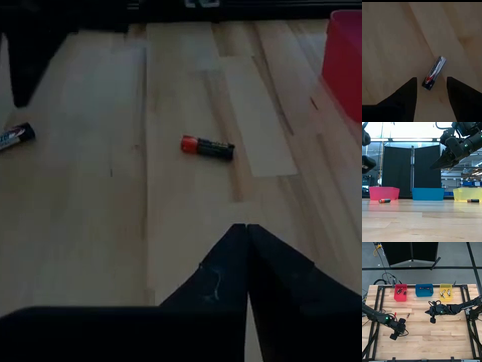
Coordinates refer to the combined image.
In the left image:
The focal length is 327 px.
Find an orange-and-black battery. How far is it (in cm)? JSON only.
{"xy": [208, 147], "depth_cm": 29.6}
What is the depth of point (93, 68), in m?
0.393
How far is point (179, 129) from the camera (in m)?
0.326
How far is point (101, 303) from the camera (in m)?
0.213
